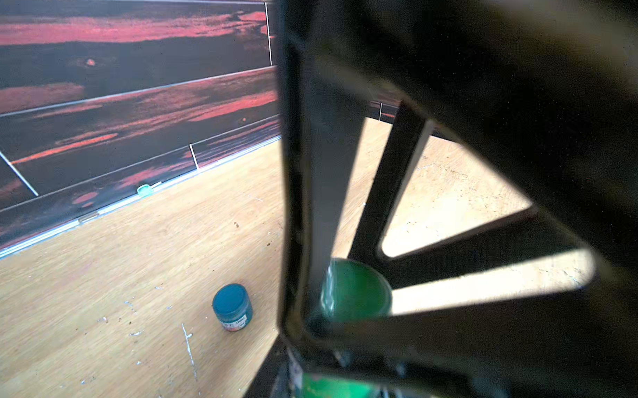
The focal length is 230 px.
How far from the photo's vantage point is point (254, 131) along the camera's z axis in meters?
0.580

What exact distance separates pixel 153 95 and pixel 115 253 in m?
0.240

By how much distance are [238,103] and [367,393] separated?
0.547 meters

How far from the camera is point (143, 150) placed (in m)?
0.426

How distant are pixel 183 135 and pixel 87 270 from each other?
253 millimetres

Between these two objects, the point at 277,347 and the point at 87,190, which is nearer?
the point at 277,347

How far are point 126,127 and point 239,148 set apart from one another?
8.32 inches

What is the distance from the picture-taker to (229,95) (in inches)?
19.56

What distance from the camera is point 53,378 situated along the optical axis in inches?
8.75

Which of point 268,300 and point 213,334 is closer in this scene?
point 213,334

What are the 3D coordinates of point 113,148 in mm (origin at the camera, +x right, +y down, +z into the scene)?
(-330, -76, 394)

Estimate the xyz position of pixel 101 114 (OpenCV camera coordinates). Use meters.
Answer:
(-0.324, -0.118, 0.367)

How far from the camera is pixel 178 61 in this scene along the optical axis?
408 mm

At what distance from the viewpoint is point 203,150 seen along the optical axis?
0.506 metres

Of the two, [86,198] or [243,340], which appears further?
[86,198]

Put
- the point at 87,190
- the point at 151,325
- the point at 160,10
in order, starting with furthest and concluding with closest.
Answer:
1. the point at 87,190
2. the point at 160,10
3. the point at 151,325

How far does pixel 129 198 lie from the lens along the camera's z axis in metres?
0.437

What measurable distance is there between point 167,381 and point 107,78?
385mm

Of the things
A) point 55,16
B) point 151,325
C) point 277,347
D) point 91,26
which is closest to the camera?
point 277,347

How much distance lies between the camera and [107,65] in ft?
1.143

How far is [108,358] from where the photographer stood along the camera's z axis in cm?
23.3

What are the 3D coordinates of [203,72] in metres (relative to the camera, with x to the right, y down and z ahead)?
(-0.212, -0.218, 0.443)

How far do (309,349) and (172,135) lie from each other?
0.494 meters
